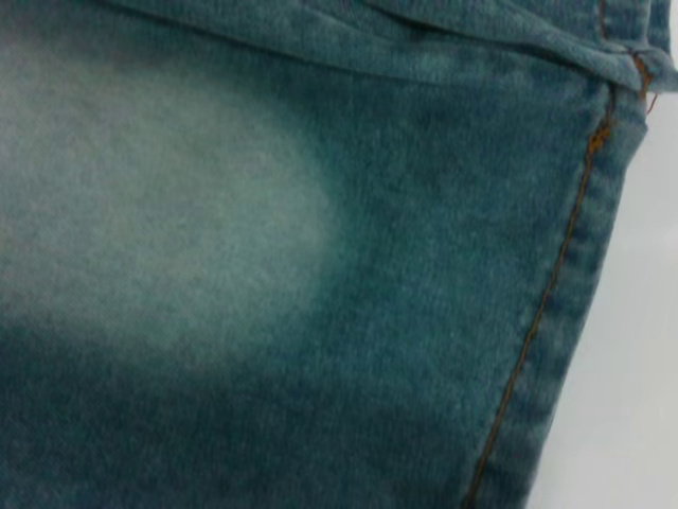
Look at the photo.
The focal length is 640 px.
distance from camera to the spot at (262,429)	0.190 metres
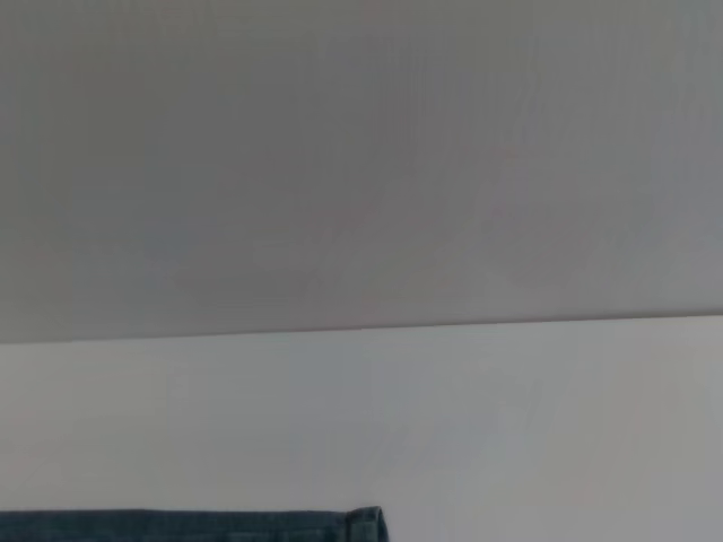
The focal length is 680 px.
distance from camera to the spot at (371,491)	0.375 metres
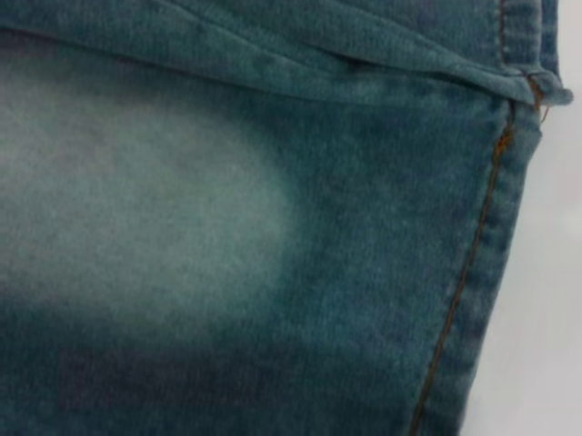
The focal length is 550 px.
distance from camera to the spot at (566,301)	0.222 metres
